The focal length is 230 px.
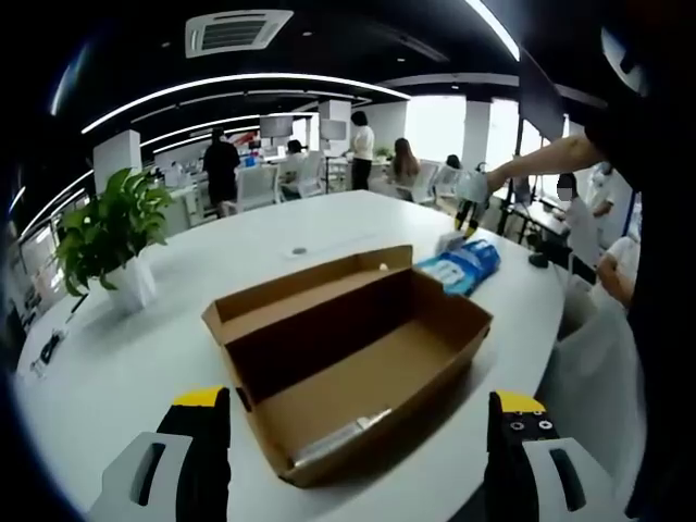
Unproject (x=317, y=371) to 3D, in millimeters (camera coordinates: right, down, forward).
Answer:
(-58, 118, 295)

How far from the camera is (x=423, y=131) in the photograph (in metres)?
4.171

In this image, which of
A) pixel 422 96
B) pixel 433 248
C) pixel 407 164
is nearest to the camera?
pixel 433 248

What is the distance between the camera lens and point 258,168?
185.9cm

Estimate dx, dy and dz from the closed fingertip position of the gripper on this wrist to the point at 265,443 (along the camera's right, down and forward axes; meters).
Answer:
(-0.072, 0.076, 0.016)

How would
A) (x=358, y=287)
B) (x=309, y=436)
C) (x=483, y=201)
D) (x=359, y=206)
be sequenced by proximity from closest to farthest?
(x=309, y=436) → (x=358, y=287) → (x=483, y=201) → (x=359, y=206)

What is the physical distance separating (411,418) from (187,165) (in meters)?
7.029

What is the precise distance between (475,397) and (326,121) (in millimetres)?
3947

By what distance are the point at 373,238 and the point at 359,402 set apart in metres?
0.512

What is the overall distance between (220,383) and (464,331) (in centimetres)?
36.1

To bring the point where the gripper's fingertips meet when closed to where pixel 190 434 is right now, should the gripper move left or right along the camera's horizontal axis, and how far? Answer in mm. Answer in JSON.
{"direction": "left", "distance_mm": 58}

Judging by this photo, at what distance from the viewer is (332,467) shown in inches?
6.77

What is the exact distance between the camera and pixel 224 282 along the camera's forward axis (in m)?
0.472

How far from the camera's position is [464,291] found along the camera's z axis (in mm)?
424

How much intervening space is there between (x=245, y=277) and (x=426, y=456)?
1.626 feet

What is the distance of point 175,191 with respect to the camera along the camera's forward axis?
2.342 metres

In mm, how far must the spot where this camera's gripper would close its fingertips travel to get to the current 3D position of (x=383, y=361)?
201

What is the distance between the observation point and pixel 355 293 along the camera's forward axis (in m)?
0.308

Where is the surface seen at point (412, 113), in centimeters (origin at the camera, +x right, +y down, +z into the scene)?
(122.4, -396.6, 414.3)

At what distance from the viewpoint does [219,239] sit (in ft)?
2.251

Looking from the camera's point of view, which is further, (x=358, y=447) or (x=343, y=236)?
(x=343, y=236)

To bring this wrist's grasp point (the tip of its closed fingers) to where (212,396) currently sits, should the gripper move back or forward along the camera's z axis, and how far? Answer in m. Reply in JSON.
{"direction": "back", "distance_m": 0.043}

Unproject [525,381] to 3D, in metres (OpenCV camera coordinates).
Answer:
(0.259, 0.150, 0.266)

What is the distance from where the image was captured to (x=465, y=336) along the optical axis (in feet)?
1.001

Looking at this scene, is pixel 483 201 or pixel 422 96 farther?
pixel 422 96

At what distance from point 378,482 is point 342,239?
0.605 m

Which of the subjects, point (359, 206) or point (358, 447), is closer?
point (358, 447)
